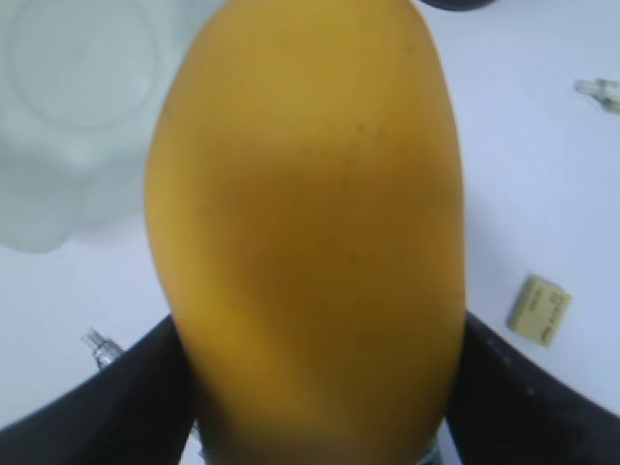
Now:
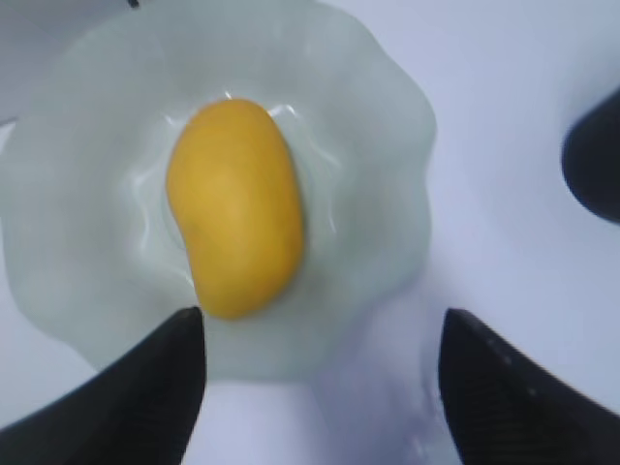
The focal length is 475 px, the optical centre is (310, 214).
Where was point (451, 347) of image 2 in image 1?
on the gripper
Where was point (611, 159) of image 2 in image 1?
out of view
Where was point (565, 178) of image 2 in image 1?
out of view
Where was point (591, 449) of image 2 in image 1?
on the gripper
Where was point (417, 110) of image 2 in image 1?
out of view
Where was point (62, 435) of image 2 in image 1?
on the gripper
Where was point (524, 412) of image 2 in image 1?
on the gripper
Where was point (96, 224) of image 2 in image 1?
out of view
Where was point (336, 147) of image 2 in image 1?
out of view
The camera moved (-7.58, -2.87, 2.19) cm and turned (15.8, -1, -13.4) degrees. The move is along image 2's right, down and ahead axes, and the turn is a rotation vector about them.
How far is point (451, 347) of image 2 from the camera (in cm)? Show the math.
In image 1: it moves with the camera, so can't triangulate
Depth ≈ 10.9 cm
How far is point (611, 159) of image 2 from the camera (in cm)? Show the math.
In image 1: out of view, so can't triangulate
Depth ≈ 23.6 cm
